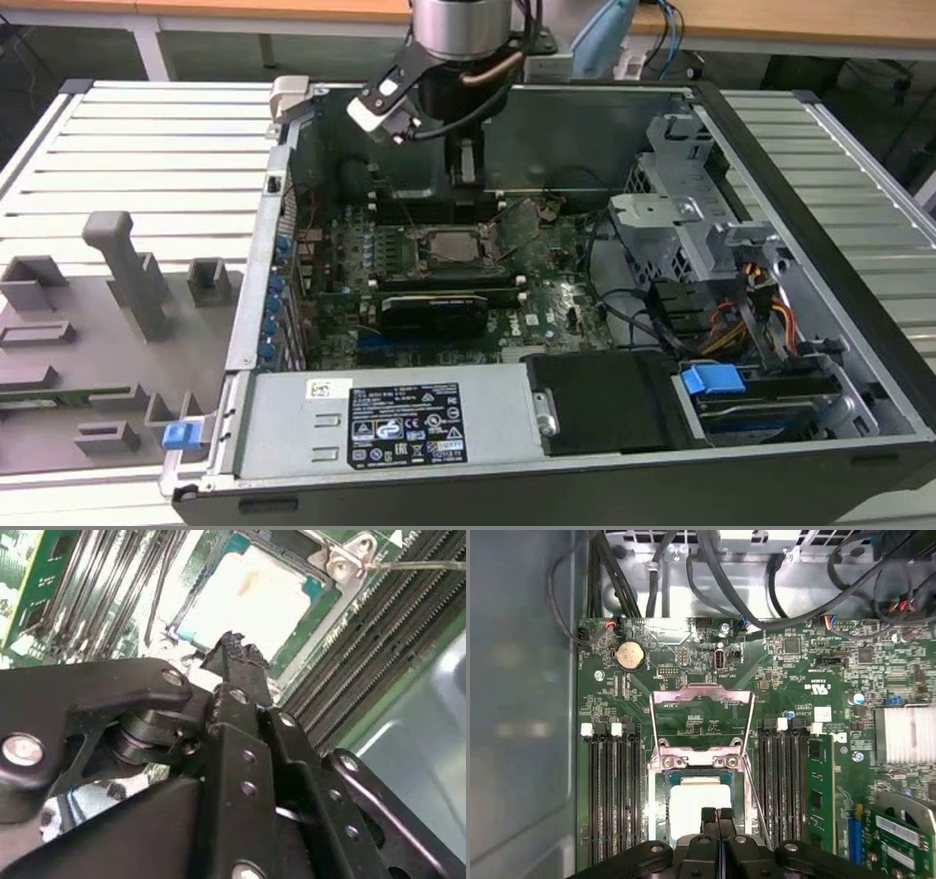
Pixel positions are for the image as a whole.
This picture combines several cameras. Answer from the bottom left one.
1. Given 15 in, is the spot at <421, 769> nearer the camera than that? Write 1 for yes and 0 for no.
1
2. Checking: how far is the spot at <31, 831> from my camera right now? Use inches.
2.7 in
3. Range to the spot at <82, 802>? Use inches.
11.4 in
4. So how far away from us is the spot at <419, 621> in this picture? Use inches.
8.0 in
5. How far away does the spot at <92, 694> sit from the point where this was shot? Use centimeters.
9.0 cm
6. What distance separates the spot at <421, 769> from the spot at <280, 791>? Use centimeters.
11.3 cm
